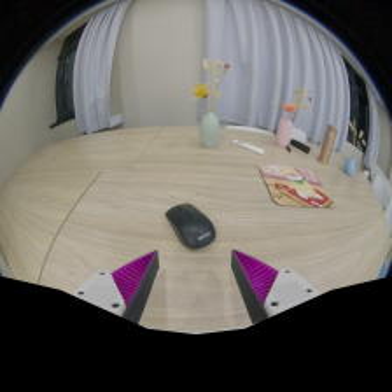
<question>With the gripper opened to 0.043m, will the black computer mouse at <189, 225> fit between the fingers? Yes or no?</question>
<answer>no</answer>
